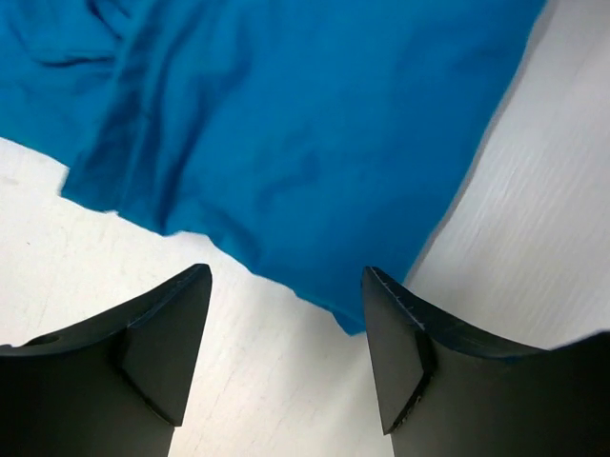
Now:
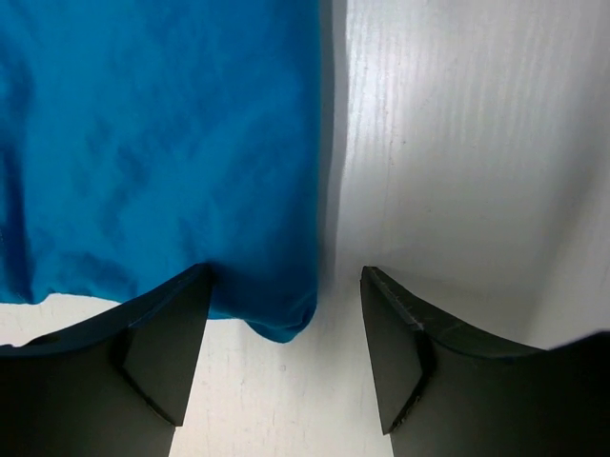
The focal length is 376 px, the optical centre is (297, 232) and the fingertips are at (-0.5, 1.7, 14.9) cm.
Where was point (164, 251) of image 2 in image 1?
[298, 235]
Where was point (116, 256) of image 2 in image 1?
[250, 222]
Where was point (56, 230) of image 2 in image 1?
[208, 184]
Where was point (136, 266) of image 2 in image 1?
[267, 237]
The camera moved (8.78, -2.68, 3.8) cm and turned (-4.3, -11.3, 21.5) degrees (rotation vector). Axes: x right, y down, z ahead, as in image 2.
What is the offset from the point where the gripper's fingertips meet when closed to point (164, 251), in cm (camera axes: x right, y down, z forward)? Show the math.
Same point in image 1: (298, 235)
Lens distortion: small
Corrected for the turn = (298, 235) rotated by (4.3, 11.3, -21.5) degrees = (367, 192)
Shift in x = 367 - 164 = 203 px
Pixels from centre = 367 - 297 = 70 px
Depth = (focal length · move right - pixels from centre · move ahead) / shift = (376 · 8.78 - 70 · 3.8) / 203 = (3301.28 - 266) / 203 = 3035.28 / 203 = 15.0 cm
Right of the camera = (x - centre x) · depth / focal length = (164 - 297) · 15.0 / 376 = -5.3 cm
Down from the camera = (y - centre y) · depth / focal length = (251 - 232) · 15.0 / 376 = 0.8 cm
From the fingertips = (right, down, depth) - fingertips = (-5.3, 0.8, 15.0) - (-0.5, 1.7, 14.9) = (-4.8, -0.9, 0.1) cm
Between the fingers? maybe
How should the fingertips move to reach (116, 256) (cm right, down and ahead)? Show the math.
Same point in image 1: (250, 222)
Lens distortion: small
Corrected for the turn = (250, 222) rotated by (4.3, 11.3, -21.5) degrees = (317, 199)
Shift in x = 317 - 116 = 201 px
Pixels from centre = 317 - 297 = 20 px
Depth = (focal length · move right - pixels from centre · move ahead) / shift = (376 · 8.78 - 20 · 3.8) / 201 = (3301.28 - 76) / 201 = 3225.28 / 201 = 16.0 cm
Right of the camera = (x - centre x) · depth / focal length = (116 - 297) · 16.0 / 376 = -7.7 cm
Down from the camera = (y - centre y) · depth / focal length = (256 - 232) · 16.0 / 376 = 1.0 cm
From the fingertips = (right, down, depth) - fingertips = (-7.7, 1.0, 16.0) - (-0.5, 1.7, 14.9) = (-7.2, -0.7, 1.1) cm
Between the fingers? no
